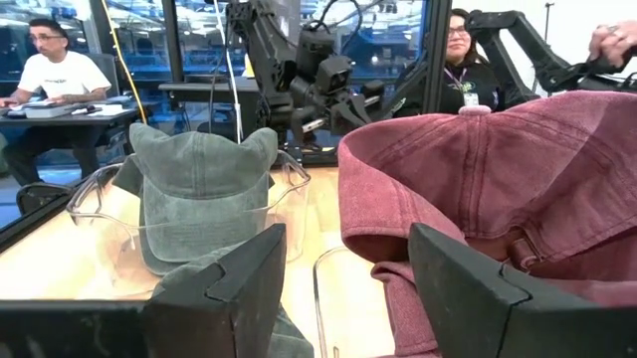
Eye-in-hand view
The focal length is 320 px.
[INFO] more distant of the spot at pixel (328, 167) / the spot at pixel (2, 137): The spot at pixel (2, 137)
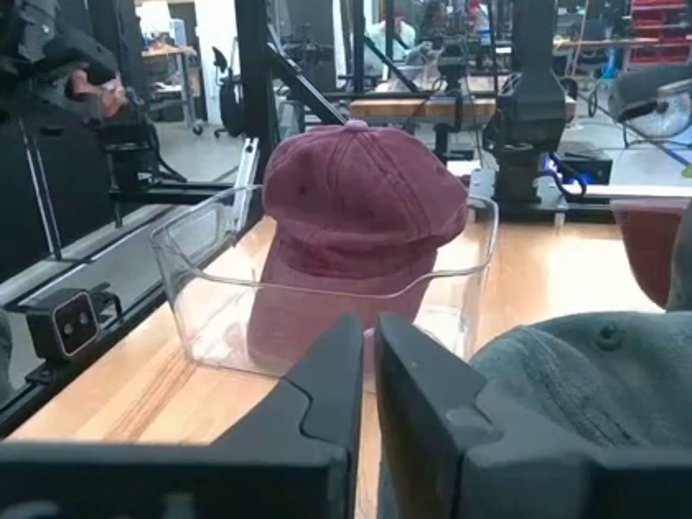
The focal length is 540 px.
[INFO] more distant of the spot at pixel (320, 109) / the spot at pixel (246, 373): The spot at pixel (320, 109)
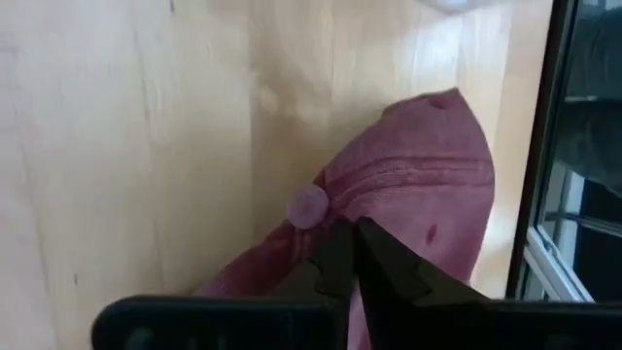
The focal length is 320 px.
[INFO] more distant of the spot at pixel (525, 107) / the spot at pixel (6, 111): The spot at pixel (525, 107)
